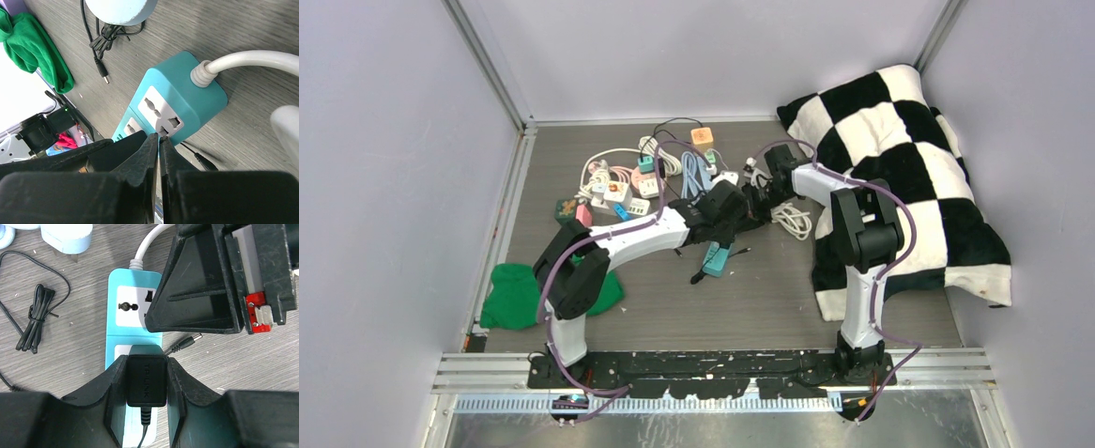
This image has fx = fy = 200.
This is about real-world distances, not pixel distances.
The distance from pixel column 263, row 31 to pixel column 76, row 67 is 12.5 in.
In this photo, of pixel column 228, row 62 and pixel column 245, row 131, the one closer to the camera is pixel column 228, row 62.
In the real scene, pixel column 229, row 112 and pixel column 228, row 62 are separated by 1.7 in, point to point.
